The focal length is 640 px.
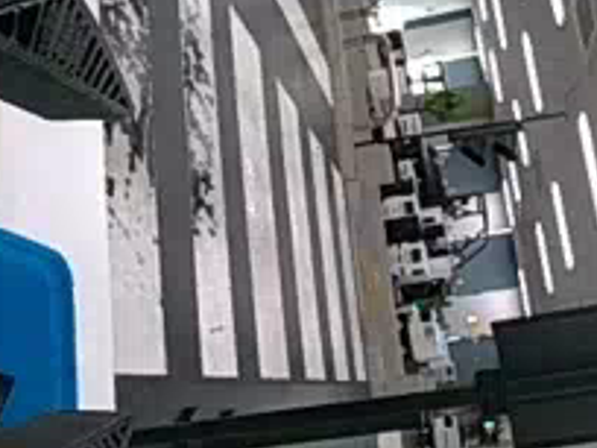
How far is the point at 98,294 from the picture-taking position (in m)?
0.640

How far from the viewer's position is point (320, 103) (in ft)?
20.989

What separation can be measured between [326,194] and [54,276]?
18.164ft

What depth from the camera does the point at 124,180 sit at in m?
2.328

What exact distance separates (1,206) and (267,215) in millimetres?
3451

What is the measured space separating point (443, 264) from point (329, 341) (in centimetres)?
536.6

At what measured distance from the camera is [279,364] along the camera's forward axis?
145.80 inches

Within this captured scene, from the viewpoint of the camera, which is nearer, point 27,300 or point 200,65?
point 27,300

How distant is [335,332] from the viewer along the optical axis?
17.666 feet

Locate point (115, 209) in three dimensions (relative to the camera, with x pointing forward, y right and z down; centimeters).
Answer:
(224.7, -62.1, -4.6)

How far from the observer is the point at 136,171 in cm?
243.9

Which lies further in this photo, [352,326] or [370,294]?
[370,294]

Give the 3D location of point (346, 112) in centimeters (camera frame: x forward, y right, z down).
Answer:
(727.6, 56.3, -125.3)

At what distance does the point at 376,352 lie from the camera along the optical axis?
7.101 metres

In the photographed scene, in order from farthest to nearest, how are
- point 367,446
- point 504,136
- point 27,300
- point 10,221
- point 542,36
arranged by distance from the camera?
point 542,36
point 504,136
point 367,446
point 10,221
point 27,300

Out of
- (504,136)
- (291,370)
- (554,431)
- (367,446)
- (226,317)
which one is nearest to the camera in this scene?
(554,431)

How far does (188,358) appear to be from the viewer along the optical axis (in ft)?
8.468

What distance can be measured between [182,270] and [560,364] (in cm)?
163.6

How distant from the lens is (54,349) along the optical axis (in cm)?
45.2

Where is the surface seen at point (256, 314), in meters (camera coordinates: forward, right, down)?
(3.471, -0.223, 0.498)

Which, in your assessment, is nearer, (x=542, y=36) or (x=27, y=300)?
(x=27, y=300)

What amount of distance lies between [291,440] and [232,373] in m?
0.693

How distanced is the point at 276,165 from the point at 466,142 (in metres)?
3.659
